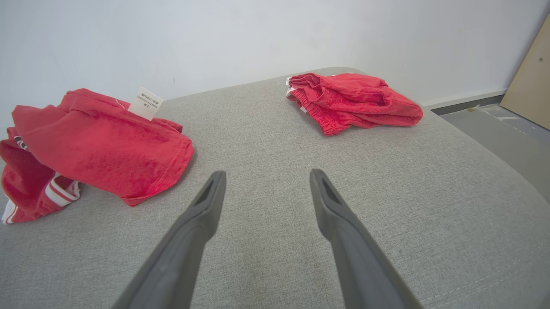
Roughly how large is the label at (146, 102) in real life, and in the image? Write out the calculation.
Real size: about 2.9 cm
Edges: (139, 115), (152, 93)
Apparent size = sqrt((152 - 139)^2 + (115 - 93)^2) = 26 px
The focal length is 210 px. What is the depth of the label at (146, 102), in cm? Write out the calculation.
Depth = focal length * real size / apparent size = 210 * 2.9 / 26 = 23.4 cm
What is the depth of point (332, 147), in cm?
26.3
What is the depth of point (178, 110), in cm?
39.1
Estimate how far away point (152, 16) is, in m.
0.499
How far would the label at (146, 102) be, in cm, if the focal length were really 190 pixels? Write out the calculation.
Depth = focal length * real size / apparent size = 190 * 2.9 / 26 = 21.2 cm
